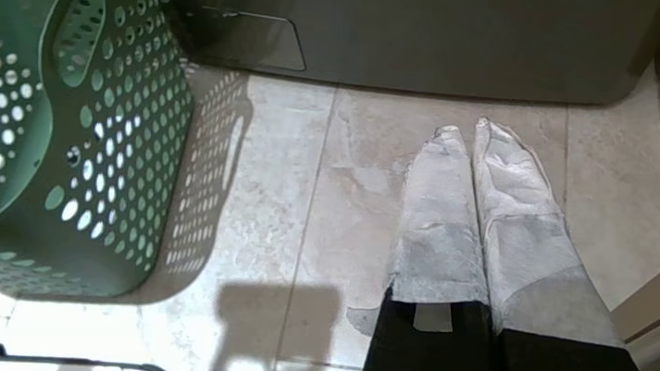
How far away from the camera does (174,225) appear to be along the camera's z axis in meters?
0.81

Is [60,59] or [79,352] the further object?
[79,352]

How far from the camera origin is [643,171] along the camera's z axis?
2.464 feet

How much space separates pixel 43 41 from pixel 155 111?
0.22 meters

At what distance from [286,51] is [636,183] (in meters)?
0.50

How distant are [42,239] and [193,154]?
320 millimetres

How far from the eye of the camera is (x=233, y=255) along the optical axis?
78.4cm

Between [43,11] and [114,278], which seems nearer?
[114,278]

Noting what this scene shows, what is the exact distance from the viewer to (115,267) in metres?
0.69

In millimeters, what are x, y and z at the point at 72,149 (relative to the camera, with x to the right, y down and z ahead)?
(-221, -32, 557)

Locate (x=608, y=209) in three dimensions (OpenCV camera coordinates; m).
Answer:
(0.364, 0.032, 0.737)

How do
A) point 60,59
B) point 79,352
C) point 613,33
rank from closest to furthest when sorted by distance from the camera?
point 60,59
point 613,33
point 79,352

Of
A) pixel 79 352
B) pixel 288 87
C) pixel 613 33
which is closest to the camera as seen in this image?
pixel 613 33

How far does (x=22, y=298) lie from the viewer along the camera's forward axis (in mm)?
794

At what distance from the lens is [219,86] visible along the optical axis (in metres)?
0.89

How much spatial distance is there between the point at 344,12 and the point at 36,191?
37.8cm

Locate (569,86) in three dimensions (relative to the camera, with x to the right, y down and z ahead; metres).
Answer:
(0.317, -0.131, 0.749)

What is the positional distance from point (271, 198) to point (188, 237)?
0.12 meters

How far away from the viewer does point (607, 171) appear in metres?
0.76

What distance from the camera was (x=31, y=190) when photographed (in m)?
0.51

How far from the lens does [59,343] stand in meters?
0.77

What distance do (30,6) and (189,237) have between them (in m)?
0.35

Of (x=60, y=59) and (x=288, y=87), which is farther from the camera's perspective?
(x=288, y=87)
